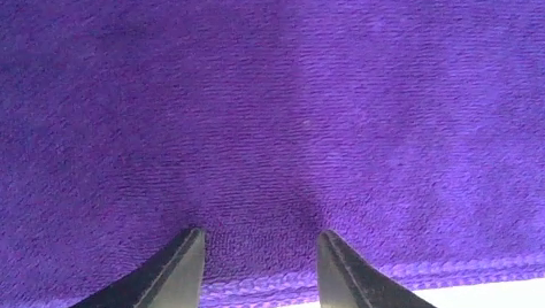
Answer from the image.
Question: What's the distance to point (440, 287) from the camera position? Use centimetres. A rough figure will do. Number only.
Answer: 17

Question: Looking at this photo, what's the depth of point (427, 74)? Use centimetres. A rough figure will do. Number only.
Answer: 15

Question: Camera-to-point (273, 107) range? Use centimetres. A rough figure will do. Number only.
Answer: 14

Question: What's the spatial distance between point (440, 287) and point (432, 102)? Use centimetres. A rough figure will do. Number only.
Answer: 7

Question: Where along the depth axis is point (274, 77), counting from the camera? Use centimetres. A rough figure will do. Number only.
Answer: 14

Question: how far away is point (55, 63) from the camera in this shot
Use centimetres. A rough figure will do. Number only.
Answer: 12

Question: does the camera sit more than 34 cm from point (466, 81)
Answer yes or no.
Answer: no

